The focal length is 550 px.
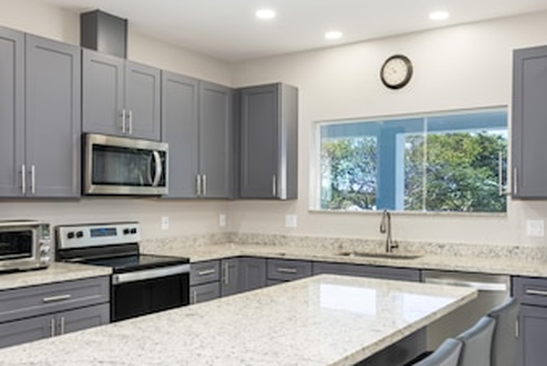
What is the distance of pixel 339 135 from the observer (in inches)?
202

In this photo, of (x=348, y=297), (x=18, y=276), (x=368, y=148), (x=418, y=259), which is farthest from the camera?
(x=368, y=148)

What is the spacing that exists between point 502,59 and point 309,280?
249 centimetres

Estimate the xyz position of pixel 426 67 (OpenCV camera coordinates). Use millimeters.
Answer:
(1264, -949, 4523)

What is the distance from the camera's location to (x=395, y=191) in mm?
4741

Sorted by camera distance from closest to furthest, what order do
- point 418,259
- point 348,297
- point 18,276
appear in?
point 348,297 → point 18,276 → point 418,259

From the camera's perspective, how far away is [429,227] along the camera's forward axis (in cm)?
448

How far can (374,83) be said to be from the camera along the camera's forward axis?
4797 millimetres

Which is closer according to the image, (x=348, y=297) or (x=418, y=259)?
(x=348, y=297)

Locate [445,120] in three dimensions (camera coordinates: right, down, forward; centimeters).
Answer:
(143, -51, 451)

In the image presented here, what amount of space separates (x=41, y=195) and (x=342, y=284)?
205 cm

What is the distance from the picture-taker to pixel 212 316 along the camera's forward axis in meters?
2.03

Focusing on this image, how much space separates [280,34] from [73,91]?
1817mm

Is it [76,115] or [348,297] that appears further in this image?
[76,115]

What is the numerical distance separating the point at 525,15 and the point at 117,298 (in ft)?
11.6

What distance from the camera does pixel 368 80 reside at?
4835mm

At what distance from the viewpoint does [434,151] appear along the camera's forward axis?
4.57m

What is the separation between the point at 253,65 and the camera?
18.3 ft

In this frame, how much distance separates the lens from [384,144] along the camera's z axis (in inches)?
191

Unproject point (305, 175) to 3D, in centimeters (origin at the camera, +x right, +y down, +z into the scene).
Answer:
(30, -6, 516)

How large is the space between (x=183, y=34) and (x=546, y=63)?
2833 millimetres

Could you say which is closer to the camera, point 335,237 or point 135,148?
point 135,148

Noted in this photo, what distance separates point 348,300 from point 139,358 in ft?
3.61
